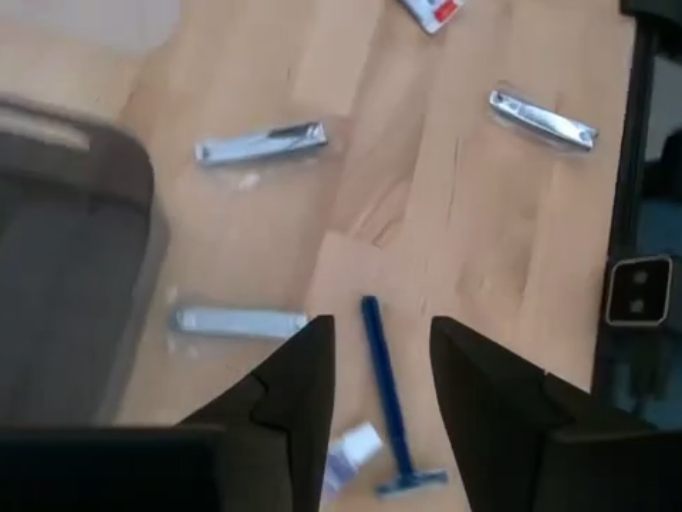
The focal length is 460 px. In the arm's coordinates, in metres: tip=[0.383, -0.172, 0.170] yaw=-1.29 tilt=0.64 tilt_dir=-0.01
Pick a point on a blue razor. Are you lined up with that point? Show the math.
Blue razor: at (384, 398)
Going straight down, the gripper lands at: (300, 367)
Offset right in the picture ~ 0.051 m
Offset up in the picture ~ -0.019 m
Picture right, in the arm's axes = (cos(yaw), sin(yaw)) = (cos(-1.29), sin(-1.29)) = (0.277, -0.961)
Picture up, in the arm's axes = (-sin(yaw), cos(yaw)) = (0.961, 0.277)
Move = offset right * picture right + offset up * picture up = 0.051 * (0.277, -0.961) + (-0.019) * (0.961, 0.277) = (-0.004, -0.054) m
New position = tip + move = (0.383, -0.172) + (-0.004, -0.054) = (0.379, -0.226) m
Length of the move = sqrt((-0.004)**2 + (-0.054)**2) = 0.054 m
Lined up (within 0.02 m)? 0.054 >= 0.02, so no
